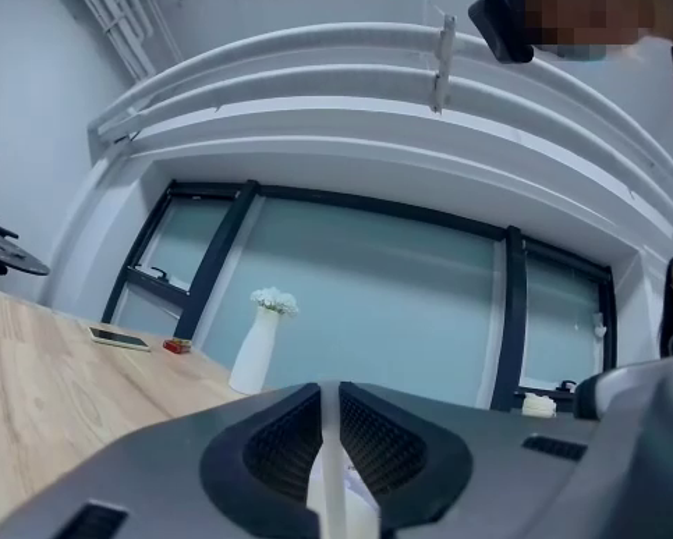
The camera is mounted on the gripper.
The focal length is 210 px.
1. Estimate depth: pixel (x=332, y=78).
Approx. 74.9 cm.
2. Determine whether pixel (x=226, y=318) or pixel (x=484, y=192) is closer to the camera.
Pixel (x=484, y=192).
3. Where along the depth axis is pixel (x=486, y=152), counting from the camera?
Approx. 85.5 cm.
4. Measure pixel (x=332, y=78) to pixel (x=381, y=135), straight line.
Approx. 36.5 cm.
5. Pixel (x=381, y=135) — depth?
Approx. 96.9 cm.
